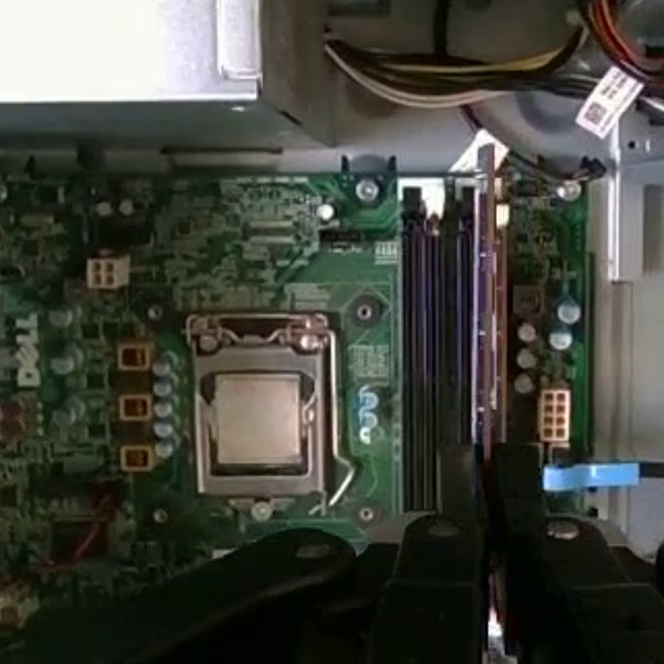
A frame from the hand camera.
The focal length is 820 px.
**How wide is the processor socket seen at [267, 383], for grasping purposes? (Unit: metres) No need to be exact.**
0.05

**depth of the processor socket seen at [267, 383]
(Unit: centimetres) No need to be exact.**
29

